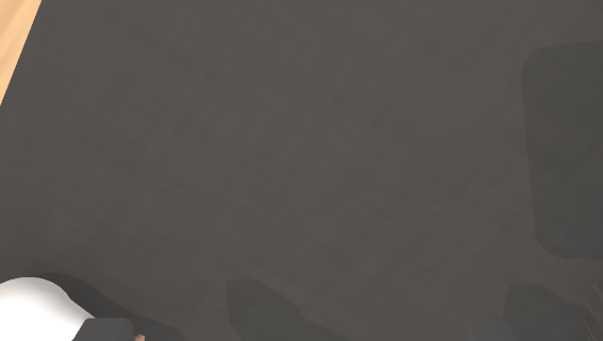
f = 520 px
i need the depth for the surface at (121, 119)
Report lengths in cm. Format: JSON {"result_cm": 10.5}
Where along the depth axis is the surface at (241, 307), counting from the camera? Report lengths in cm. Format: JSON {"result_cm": 12.3}
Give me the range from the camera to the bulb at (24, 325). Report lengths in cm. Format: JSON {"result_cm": 10.7}
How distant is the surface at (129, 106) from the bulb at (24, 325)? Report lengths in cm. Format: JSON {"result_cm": 4.9}
